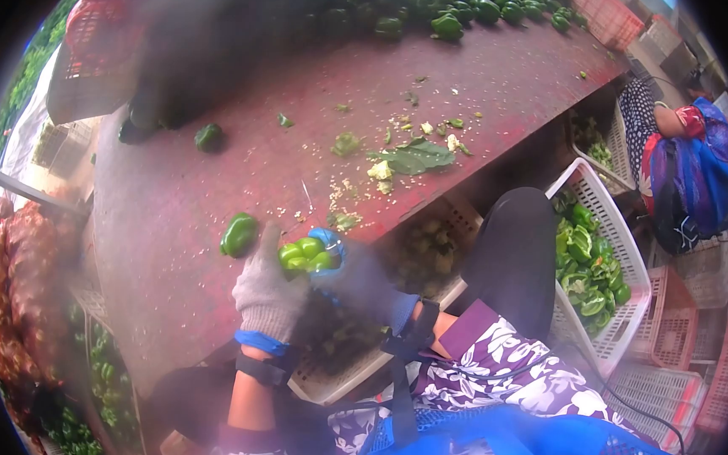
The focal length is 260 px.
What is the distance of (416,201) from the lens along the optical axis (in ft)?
1.36

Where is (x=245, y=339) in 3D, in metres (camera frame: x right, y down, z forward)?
(-0.146, 0.134, 0.273)

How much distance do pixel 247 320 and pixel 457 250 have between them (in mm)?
483

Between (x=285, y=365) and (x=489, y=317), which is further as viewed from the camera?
(x=285, y=365)

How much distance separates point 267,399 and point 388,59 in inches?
27.15

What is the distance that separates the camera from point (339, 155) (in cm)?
44.2

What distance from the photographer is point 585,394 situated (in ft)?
0.48

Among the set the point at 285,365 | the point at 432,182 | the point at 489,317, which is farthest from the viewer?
the point at 432,182

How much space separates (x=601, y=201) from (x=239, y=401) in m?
0.91

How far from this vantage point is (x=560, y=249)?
0.55 m

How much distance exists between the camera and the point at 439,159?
0.42 m

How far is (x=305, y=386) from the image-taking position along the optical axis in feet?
1.49

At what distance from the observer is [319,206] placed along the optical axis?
1.399 ft

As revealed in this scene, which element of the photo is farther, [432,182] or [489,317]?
[432,182]

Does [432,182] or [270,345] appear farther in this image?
[432,182]

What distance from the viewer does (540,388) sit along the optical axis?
0.20m

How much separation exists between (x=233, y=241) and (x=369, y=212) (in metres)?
0.23

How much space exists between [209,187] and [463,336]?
1.679 ft

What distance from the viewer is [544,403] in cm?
17.2

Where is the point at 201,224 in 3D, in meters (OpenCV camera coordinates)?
(-0.316, -0.013, 0.438)

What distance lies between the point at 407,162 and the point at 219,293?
40.0 cm

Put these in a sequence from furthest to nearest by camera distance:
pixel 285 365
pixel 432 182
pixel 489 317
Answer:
pixel 432 182 → pixel 285 365 → pixel 489 317

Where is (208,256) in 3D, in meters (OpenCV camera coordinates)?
(-0.289, 0.048, 0.420)
